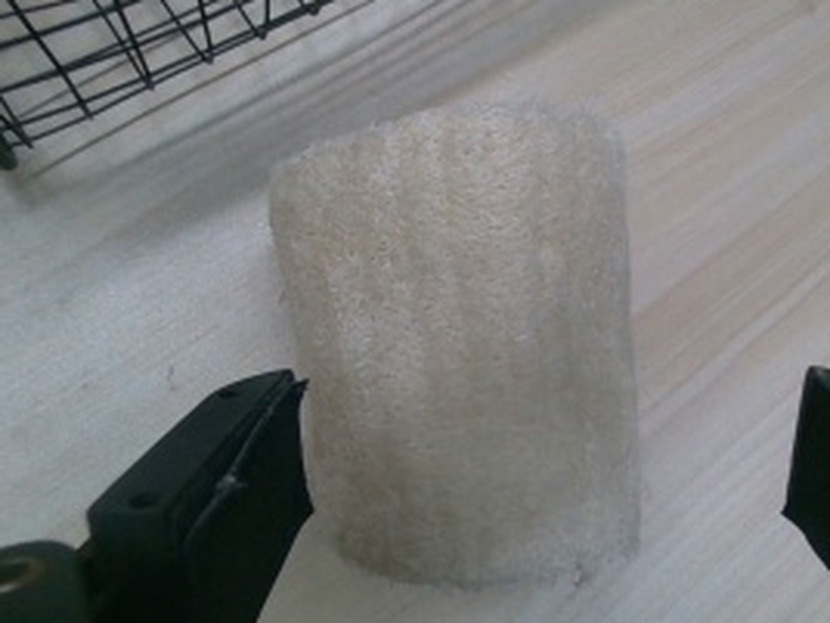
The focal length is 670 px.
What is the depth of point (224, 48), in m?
0.144
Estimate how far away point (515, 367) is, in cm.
10.4
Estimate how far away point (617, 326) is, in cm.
11.8
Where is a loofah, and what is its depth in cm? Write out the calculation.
Location: (447, 215)
Opposite edges: (440, 113), (476, 582)
Span in the image = √((476 - 440)² + (582 - 113)²) = 470 px
Actual span ≈ 7.2 cm
Distance from the camera = focal length · actual span / span in the image = 670 · 7.2 / 470 = 10.3 cm
